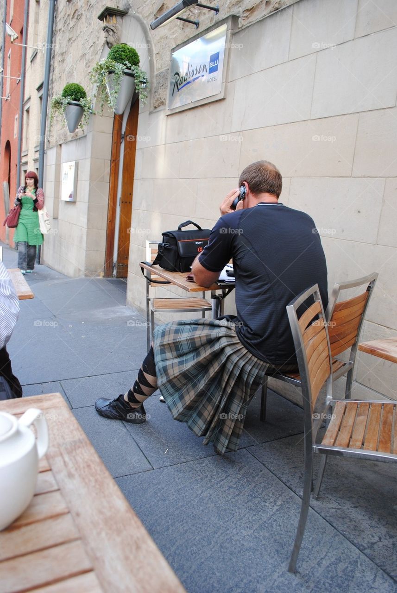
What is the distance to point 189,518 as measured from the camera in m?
1.91

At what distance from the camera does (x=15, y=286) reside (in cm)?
245

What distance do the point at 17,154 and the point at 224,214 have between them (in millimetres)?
14531

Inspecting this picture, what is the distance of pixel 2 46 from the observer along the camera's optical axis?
18531 mm

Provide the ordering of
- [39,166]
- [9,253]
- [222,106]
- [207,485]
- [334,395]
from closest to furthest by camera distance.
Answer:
[207,485], [334,395], [222,106], [39,166], [9,253]

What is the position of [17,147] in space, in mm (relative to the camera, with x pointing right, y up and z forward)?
(-6200, 5114, 15422)

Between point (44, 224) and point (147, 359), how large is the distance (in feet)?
19.6

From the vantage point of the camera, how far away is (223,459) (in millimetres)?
2373

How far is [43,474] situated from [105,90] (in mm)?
6198

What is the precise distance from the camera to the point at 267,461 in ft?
7.79

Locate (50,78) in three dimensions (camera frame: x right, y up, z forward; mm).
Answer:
(-3494, 5126, 10617)

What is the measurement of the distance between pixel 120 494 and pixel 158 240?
4006 millimetres

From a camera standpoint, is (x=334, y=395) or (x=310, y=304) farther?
(x=334, y=395)

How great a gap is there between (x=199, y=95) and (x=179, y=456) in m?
3.25

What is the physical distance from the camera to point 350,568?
1671 mm

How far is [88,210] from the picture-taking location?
744 centimetres

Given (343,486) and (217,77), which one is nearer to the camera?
(343,486)

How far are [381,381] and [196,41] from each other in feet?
11.2

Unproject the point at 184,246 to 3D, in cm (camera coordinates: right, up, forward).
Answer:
(-9, 34, 306)

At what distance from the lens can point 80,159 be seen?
7844 millimetres

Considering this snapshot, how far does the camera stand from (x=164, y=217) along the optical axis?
4906 mm

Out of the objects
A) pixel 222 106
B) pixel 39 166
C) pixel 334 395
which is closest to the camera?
pixel 334 395

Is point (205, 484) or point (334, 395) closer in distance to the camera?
point (205, 484)
